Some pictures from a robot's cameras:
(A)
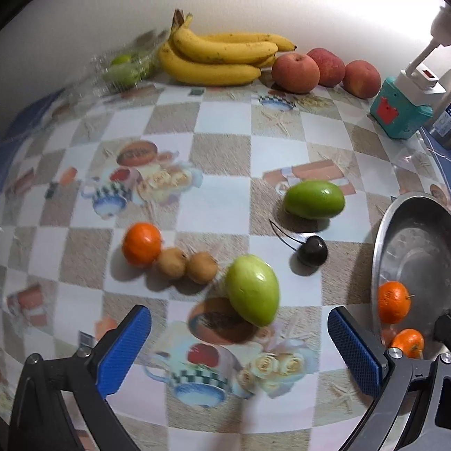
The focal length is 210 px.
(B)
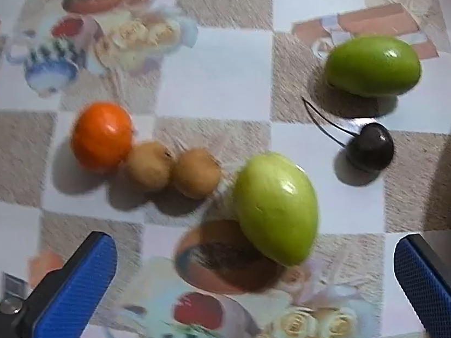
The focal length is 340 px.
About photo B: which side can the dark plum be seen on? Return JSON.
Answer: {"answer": "right"}
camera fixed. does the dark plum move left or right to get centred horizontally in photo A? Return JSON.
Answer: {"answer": "left"}
